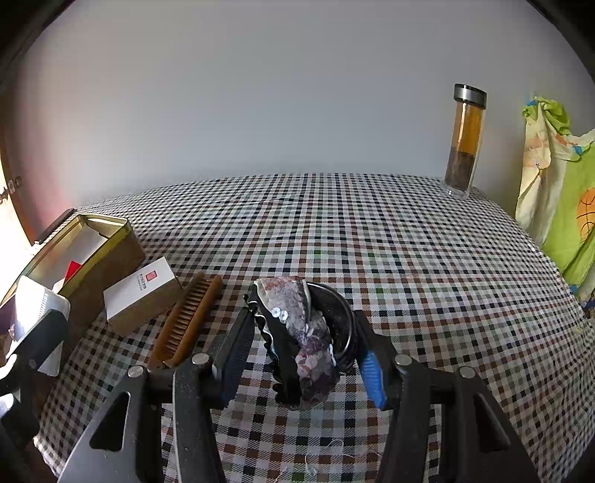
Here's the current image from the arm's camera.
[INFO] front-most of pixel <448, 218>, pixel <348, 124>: pixel <448, 218>
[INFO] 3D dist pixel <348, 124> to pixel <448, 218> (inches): 9
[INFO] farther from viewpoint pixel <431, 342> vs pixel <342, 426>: pixel <431, 342>
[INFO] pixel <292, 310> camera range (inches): 4
